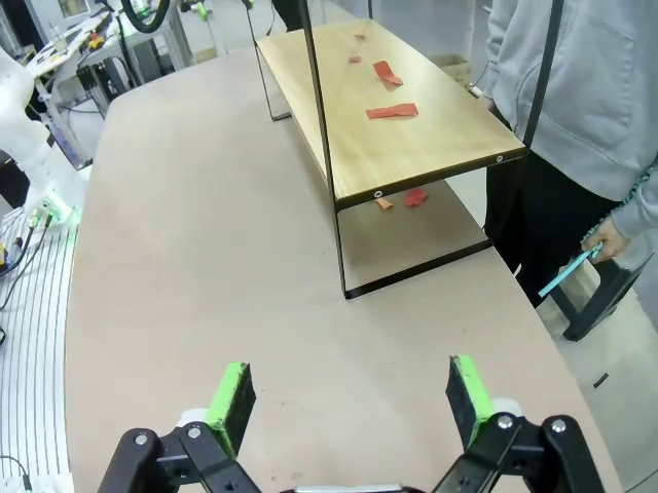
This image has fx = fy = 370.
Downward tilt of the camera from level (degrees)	53
